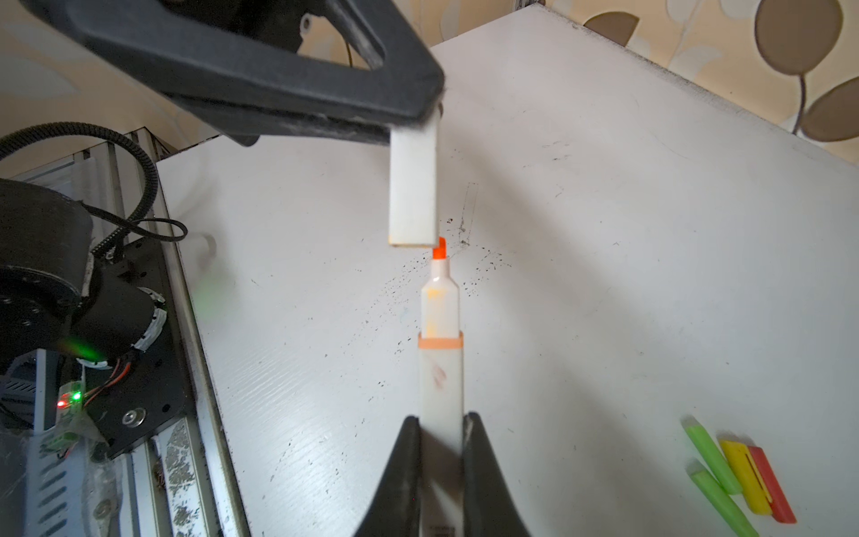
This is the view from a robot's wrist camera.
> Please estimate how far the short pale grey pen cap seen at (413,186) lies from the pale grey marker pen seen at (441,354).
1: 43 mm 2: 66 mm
1
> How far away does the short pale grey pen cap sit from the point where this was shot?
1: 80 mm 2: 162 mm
1
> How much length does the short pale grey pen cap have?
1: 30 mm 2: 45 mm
1
